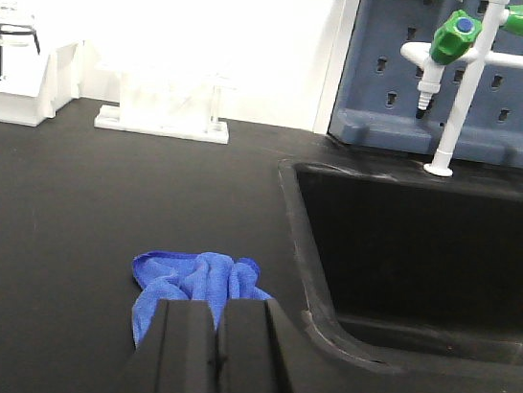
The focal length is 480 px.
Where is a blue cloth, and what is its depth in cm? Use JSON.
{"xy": [209, 276], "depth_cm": 37.0}
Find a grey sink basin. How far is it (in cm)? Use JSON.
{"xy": [411, 254], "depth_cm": 80.3}
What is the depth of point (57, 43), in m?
0.770
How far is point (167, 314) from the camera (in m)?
0.108
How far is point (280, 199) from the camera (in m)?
0.628
